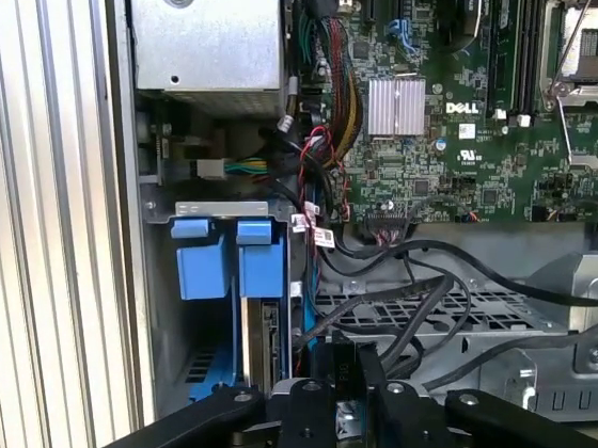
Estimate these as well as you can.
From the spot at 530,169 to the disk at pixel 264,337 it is 269 millimeters.
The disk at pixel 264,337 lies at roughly 219 millimeters from the camera.
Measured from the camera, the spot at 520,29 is 312 millimeters away.
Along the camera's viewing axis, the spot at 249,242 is 202 millimeters out.
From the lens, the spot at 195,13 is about 181 millimeters away.
